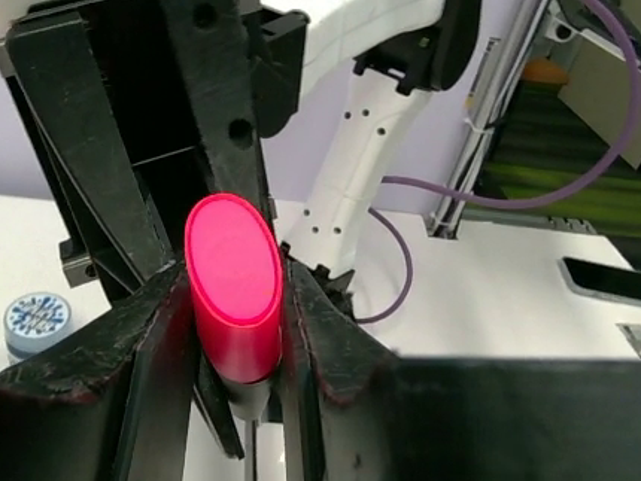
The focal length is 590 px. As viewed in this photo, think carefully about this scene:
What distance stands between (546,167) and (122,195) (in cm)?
304.8

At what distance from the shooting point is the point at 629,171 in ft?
10.432

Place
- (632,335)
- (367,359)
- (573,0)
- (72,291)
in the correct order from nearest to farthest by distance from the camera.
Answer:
(367,359) → (72,291) → (573,0) → (632,335)

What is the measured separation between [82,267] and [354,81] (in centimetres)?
36.6

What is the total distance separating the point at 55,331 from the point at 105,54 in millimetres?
456

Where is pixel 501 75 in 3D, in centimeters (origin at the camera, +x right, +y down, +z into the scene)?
(23.6, -21.7, 77.9)

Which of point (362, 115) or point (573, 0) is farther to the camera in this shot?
point (573, 0)

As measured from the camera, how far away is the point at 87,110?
151mm

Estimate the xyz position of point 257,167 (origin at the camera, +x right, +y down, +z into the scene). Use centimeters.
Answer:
(-1.8, -2.1, 16.8)

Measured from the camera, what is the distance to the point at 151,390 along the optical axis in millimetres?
86

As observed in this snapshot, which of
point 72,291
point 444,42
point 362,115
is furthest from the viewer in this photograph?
point 72,291

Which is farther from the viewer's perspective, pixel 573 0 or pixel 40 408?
pixel 573 0

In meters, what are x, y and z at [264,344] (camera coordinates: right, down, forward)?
(-0.011, 0.020, 0.112)

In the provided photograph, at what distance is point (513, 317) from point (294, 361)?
76.8cm

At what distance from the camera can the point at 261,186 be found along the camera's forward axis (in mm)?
170

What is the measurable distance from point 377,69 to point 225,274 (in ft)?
1.415

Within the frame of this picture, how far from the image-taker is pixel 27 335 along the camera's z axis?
1.754ft

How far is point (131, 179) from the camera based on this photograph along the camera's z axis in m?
0.157

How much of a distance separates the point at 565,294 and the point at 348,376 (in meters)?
0.868

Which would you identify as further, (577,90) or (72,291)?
(577,90)

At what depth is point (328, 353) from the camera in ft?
0.284

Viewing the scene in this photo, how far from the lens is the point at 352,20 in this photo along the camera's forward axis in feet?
1.207

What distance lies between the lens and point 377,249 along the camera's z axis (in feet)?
2.830
